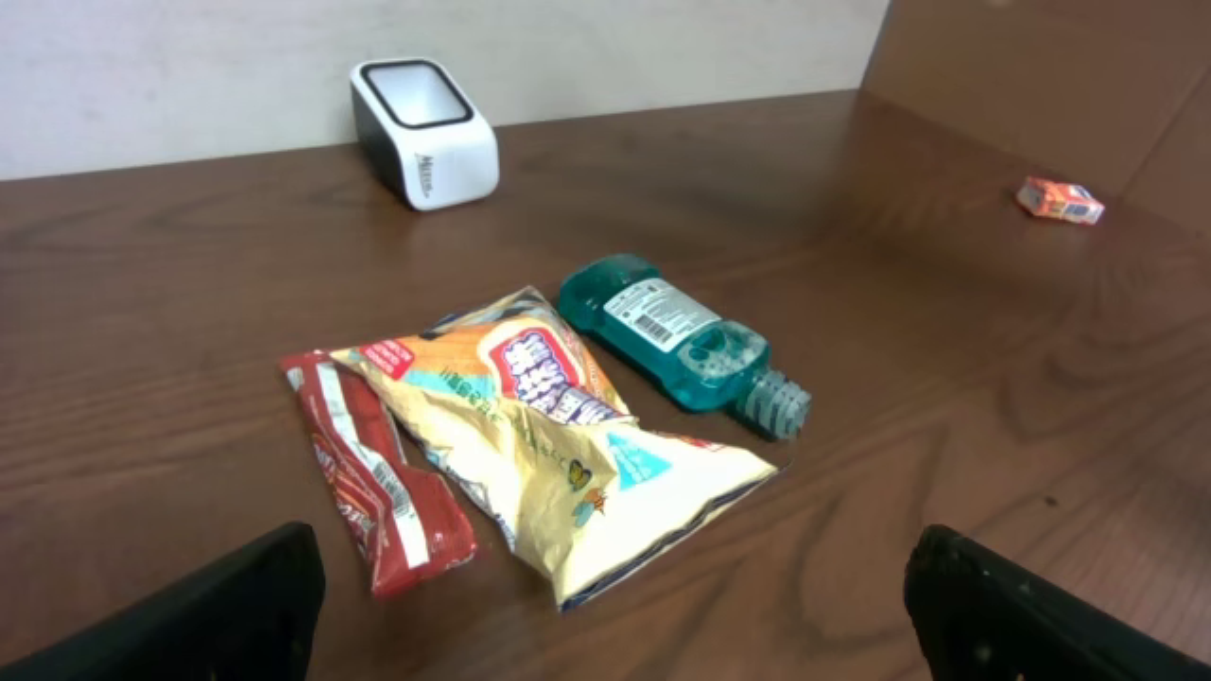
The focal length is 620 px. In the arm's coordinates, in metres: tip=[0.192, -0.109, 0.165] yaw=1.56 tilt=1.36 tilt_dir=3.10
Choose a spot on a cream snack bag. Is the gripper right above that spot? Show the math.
Cream snack bag: at (598, 490)
Spot straight below the gripper: below the picture
Error right in the picture ≈ 0.012 m
Error up in the picture ≈ 0.102 m
Picture right, in the arm's axes = (cos(yaw), sin(yaw)) = (cos(1.56), sin(1.56)) = (0.011, 1.000)
Picture up, in the arm's axes = (-sin(yaw), cos(yaw)) = (-1.000, 0.011)
Move = error right * picture right + error up * picture up = 0.012 * (0.011, 1.000) + 0.102 * (-1.000, 0.011) = (-0.102, 0.013) m
Goal = tip + move = (0.192, -0.109) + (-0.102, 0.013) = (0.090, -0.096) m
Length of the move = sqrt((-0.102)^2 + 0.013^2) = 0.103 m
Lined up (within 0.02 m)? 0.103 >= 0.02, so no
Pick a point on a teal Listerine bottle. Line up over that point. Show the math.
Teal Listerine bottle: at (701, 352)
Spot straight below the gripper: below the picture
Error right in the picture ≈ 0.074 m
Error up in the picture ≈ 0.231 m
Picture right, in the arm's axes = (cos(yaw), sin(yaw)) = (cos(1.56), sin(1.56)) = (0.011, 1.000)
Picture up, in the arm's axes = (-sin(yaw), cos(yaw)) = (-1.000, 0.011)
Move = error right * picture right + error up * picture up = 0.074 * (0.011, 1.000) + 0.231 * (-1.000, 0.011) = (-0.230, 0.077) m
Goal = tip + move = (0.192, -0.109) + (-0.230, 0.077) = (-0.038, -0.032) m
Length of the move = sqrt((-0.230)^2 + 0.077^2) = 0.243 m
Lined up to begin with (within 0.02 m)? 0.243 >= 0.02, so no
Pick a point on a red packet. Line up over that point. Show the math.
Red packet: at (398, 504)
Spot straight below the gripper: below the picture
Error right in the picture ≈ -0.071 m
Error up in the picture ≈ 0.109 m
Picture right, in the arm's axes = (cos(yaw), sin(yaw)) = (cos(1.56), sin(1.56)) = (0.011, 1.000)
Picture up, in the arm's axes = (-sin(yaw), cos(yaw)) = (-1.000, 0.011)
Move = error right * picture right + error up * picture up = -0.071 * (0.011, 1.000) + 0.109 * (-1.000, 0.011) = (-0.110, -0.070) m
Goal = tip + move = (0.192, -0.109) + (-0.110, -0.070) = (0.082, -0.179) m
Length of the move = sqrt((-0.110)^2 + (-0.070)^2) = 0.130 m
Lined up to begin with (within 0.02 m)? 0.130 >= 0.02, so no
